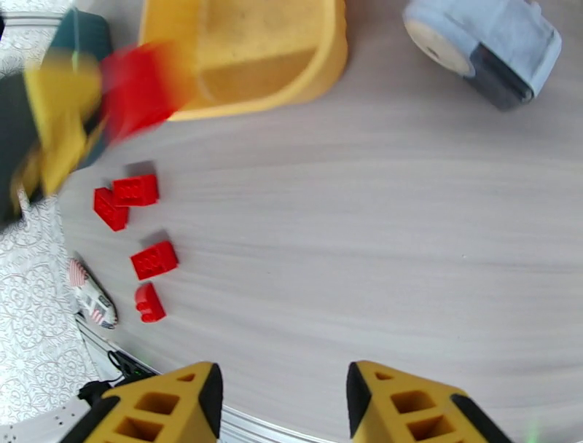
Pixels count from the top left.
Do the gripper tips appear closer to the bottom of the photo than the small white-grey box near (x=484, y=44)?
yes
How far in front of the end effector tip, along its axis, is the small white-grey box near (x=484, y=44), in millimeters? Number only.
74
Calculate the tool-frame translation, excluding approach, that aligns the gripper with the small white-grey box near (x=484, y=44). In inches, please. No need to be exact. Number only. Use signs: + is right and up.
+4, +5
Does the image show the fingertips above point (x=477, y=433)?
yes
